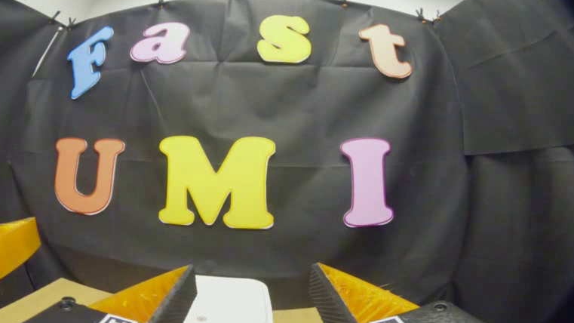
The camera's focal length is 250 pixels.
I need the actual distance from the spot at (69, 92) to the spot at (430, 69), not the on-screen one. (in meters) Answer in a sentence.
The spot at (430, 69) lies at a distance from the spot at (69, 92) of about 1.405 meters.

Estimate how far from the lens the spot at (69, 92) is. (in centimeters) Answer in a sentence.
The distance between the lens and the spot at (69, 92) is 60.6 centimeters.

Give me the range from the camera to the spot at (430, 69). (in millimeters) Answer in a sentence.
Seen from the camera, the spot at (430, 69) lies at a depth of 744 millimeters.

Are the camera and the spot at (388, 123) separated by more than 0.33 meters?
Yes

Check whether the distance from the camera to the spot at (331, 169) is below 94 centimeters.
Yes

